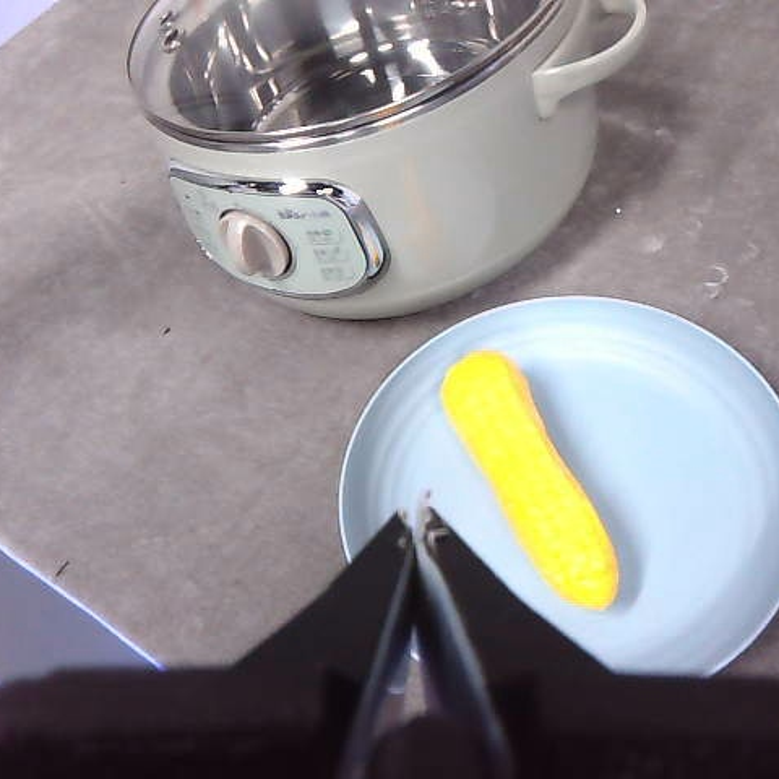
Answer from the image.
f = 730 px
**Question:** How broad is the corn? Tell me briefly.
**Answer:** Measured across, the corn comes to 34 millimeters.

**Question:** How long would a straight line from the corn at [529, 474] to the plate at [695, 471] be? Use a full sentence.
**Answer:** Taking depth into account, the corn and the plate are 76 millimeters apart.

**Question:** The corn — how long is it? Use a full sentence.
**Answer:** The actual length of the corn is close to 129 millimeters.

